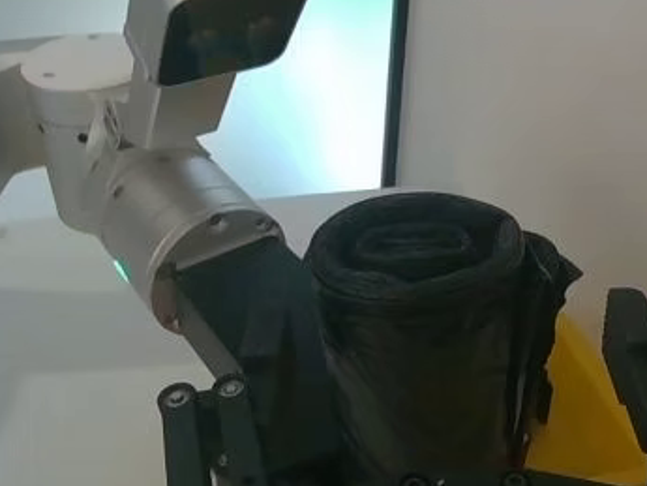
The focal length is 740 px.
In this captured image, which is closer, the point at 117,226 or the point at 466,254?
the point at 466,254

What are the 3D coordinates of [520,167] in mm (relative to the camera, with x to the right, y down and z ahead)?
(169, -64, 617)

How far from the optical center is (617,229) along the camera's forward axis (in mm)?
479

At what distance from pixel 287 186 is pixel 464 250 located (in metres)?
0.93

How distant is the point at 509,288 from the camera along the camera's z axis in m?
0.16

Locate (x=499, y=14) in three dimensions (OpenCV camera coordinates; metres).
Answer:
(0.156, -0.203, 0.626)

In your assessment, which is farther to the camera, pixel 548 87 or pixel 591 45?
pixel 548 87

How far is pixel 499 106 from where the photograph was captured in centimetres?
64.8

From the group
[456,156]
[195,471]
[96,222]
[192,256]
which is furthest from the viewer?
[456,156]

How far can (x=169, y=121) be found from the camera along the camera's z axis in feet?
0.84

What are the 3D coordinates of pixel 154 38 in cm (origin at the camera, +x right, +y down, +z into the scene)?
(-4.4, -5.4, 19.7)

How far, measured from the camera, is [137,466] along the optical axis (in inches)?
20.18

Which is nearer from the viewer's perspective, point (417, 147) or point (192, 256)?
point (192, 256)

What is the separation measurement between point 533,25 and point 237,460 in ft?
1.67

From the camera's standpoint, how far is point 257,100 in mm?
998

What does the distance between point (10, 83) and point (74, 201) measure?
0.07 metres

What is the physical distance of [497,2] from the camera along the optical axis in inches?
24.74

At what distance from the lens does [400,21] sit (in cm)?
89.0

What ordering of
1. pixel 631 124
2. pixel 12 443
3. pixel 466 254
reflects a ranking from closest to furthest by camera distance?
pixel 466 254
pixel 631 124
pixel 12 443

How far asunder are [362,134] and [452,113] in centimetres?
27.1

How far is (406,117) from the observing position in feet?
3.14

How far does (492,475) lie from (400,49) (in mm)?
846

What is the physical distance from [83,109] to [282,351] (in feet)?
0.60
